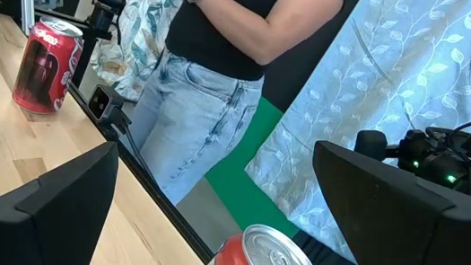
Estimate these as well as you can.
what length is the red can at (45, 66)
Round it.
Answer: around 13 cm
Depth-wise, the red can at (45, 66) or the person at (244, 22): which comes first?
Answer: Should be the red can.
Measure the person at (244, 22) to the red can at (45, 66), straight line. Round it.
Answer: Straight line: 35 cm.
